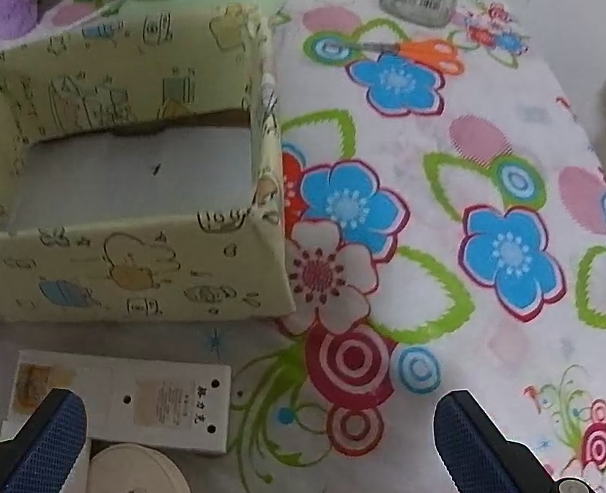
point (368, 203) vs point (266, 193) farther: point (368, 203)
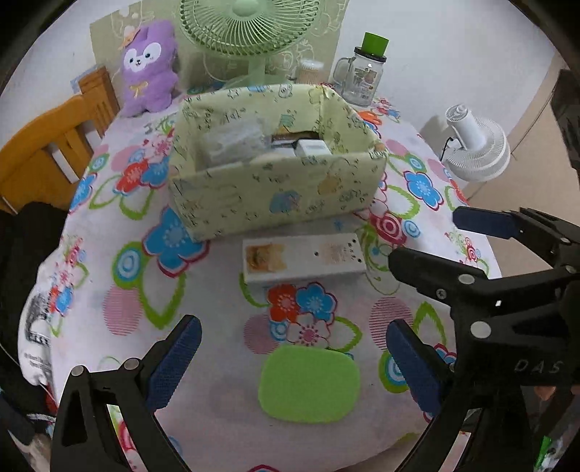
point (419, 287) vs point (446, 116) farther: point (446, 116)
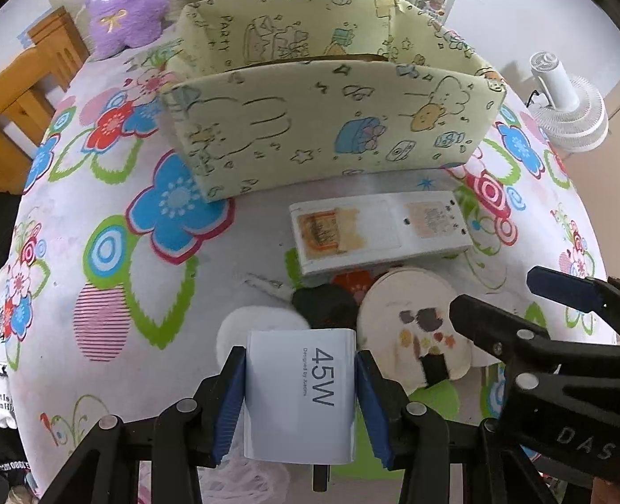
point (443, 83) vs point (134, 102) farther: point (134, 102)
